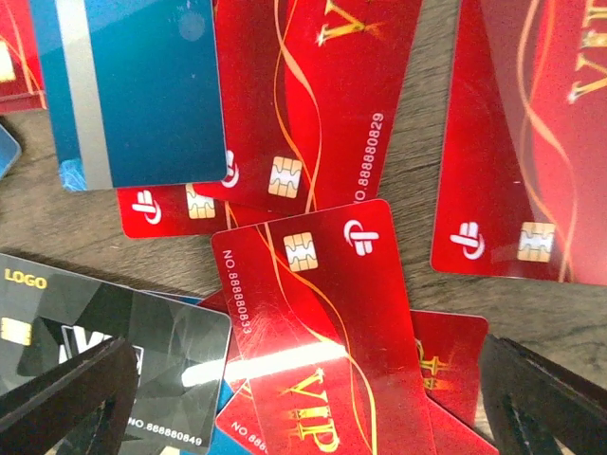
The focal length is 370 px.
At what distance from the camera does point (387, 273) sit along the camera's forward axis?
0.351 feet

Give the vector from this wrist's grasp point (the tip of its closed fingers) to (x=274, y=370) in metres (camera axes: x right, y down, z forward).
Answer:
(-0.010, 0.011, 0.023)

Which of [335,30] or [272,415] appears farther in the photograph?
[272,415]

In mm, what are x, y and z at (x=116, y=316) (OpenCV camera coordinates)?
(-61, 29, 122)

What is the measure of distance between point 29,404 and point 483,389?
9.8 centimetres

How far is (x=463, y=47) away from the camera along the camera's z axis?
0.10 m

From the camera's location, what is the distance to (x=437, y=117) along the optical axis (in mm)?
99

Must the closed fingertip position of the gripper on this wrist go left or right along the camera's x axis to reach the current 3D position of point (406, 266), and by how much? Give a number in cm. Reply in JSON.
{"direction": "right", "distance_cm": 2.9}

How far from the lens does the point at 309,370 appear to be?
11.6 cm

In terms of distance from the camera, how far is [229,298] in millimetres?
115

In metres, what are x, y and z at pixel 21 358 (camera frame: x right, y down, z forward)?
(-0.100, 0.047, 0.131)

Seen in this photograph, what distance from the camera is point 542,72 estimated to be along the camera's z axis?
9.4cm

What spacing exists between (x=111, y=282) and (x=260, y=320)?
51mm

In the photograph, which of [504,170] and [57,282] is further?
[57,282]

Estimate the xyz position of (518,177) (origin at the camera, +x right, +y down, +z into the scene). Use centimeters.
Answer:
(5.9, -1.3, 9.9)

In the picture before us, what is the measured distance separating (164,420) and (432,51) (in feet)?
0.47

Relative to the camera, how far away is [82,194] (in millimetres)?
119

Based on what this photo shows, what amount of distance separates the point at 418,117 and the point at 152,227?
8.6 cm

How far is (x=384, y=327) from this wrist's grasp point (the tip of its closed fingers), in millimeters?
28

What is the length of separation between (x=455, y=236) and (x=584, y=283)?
38 millimetres

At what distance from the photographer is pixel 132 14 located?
0.10 meters

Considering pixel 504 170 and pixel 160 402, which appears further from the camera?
pixel 160 402

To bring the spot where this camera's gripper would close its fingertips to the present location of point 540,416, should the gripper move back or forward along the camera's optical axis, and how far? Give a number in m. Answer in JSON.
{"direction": "back", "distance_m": 0.024}

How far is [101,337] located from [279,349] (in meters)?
0.06

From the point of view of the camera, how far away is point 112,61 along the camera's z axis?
10.6cm
